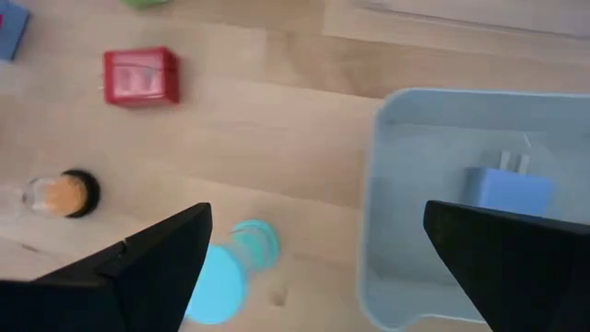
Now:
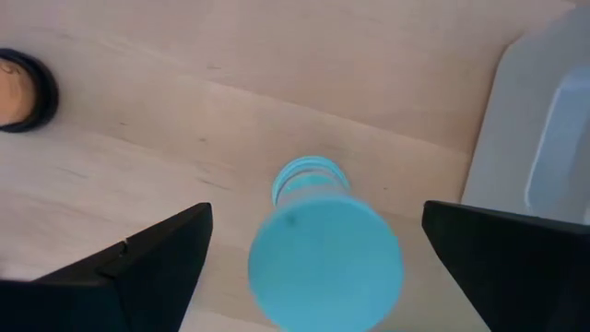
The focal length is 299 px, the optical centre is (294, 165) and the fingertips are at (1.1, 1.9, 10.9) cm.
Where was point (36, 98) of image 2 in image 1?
[87, 197]
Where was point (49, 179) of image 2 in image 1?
[91, 246]
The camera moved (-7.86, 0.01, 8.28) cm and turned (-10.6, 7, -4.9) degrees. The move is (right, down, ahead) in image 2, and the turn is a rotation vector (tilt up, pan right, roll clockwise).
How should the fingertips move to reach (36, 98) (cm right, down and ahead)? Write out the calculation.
Match in image 1: (87, 197)
Lens distortion: small
Corrected for the turn = (87, 197) rotated by (10.6, -7, 4.9) degrees = (27, 121)
Shift in y = 121 - 98 = 23 px
Pixels from centre = 121 - 165 = -44 px
Depth = (focal length * move down - pixels from centre * move ahead) / shift = (299 * 0.01 - (-44) * 8.28) / 23 = (2.99 - (-364.32)) / 23 = 367.31 / 23 = 16.0 cm
Right of the camera ~ -14.0 cm
Down from the camera ~ -3.6 cm
Offset = (right, down, depth) - fingertips = (-14.0, -3.6, 16.0) - (1.1, 1.9, 10.9) = (-15.1, -5.5, 5.1) cm
Would the fingertips close on that exact spot? no
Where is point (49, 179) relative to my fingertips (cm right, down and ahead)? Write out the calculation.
Match in image 1: (91, 246)
Lens distortion: small, but the point shifts too little to triangulate reliably
Depth ~ 17.8 cm
Right of the camera = (x - centre x) * depth / focal length = (49 - 294) * 17.8 / 299 = -14.6 cm
Down from the camera = (y - centre y) * depth / focal length = (179 - 165) * 17.8 / 299 = 0.8 cm
Offset = (right, down, depth) - fingertips = (-14.6, 0.8, 17.8) - (1.1, 1.9, 10.9) = (-15.7, -1.1, 6.9) cm
Would the fingertips close on that exact spot? no
